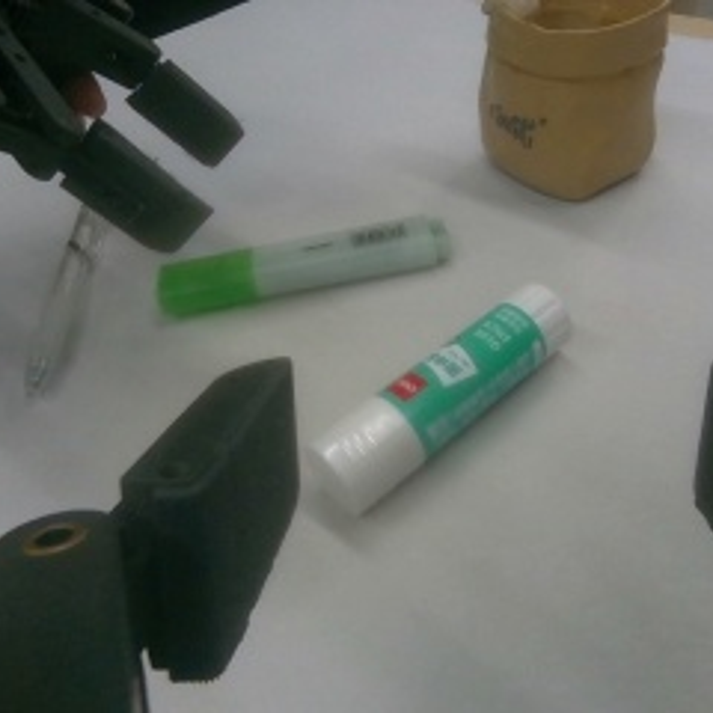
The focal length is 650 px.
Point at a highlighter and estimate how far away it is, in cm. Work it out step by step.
Position in the image: (301, 265)
Edge pixels: (155, 295), (446, 235)
Size in pixels = sqrt((446 - 155)**2 + (295 - 235)**2) = 297 px
True size ~ 12.2 cm
Depth = focal length * true size / size in pixels = 650 * 12.2 / 297 = 26.7 cm
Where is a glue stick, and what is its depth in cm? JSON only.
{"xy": [441, 393], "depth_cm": 19.3}
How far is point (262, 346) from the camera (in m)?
0.25
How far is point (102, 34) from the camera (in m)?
0.23
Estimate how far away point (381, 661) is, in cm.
16.3
